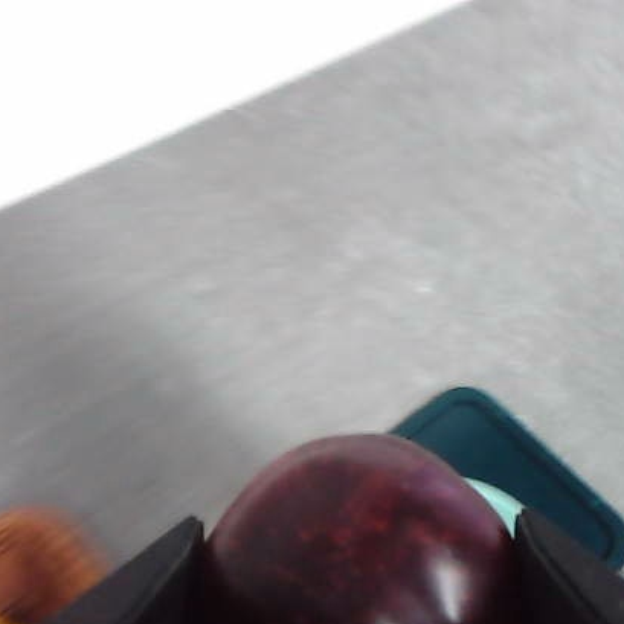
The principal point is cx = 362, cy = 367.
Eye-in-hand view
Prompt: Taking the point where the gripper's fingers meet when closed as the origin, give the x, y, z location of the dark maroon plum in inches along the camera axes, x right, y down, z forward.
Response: (0.0, 0.0, -0.9)

